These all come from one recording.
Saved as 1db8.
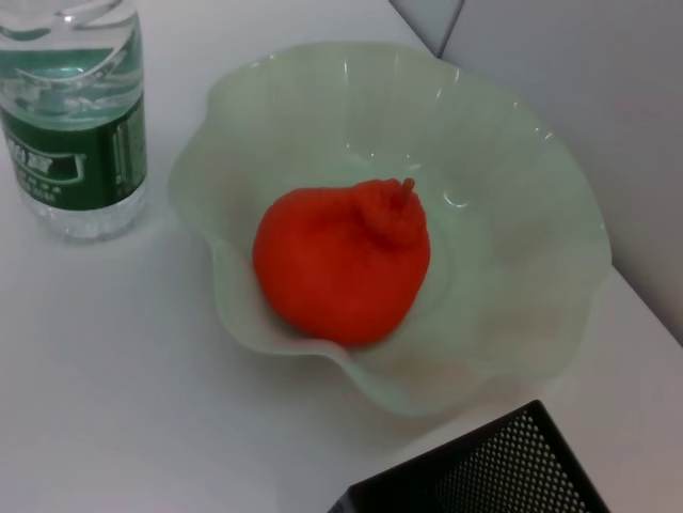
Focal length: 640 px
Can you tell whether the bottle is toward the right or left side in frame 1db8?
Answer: Left
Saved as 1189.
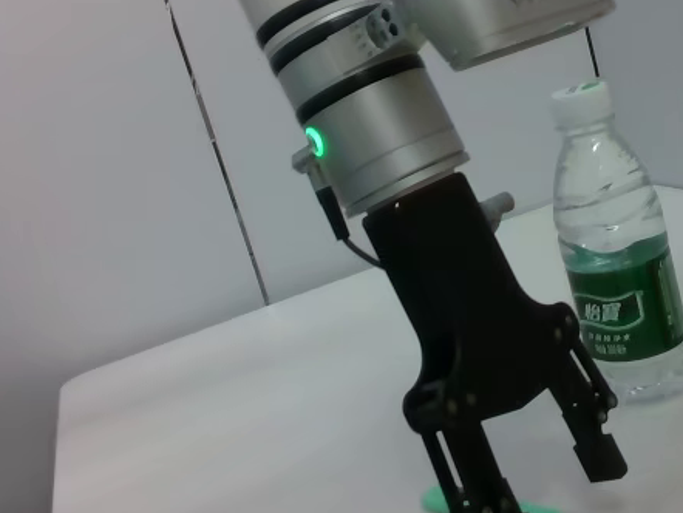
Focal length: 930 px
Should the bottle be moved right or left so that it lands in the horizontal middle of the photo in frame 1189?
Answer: Left
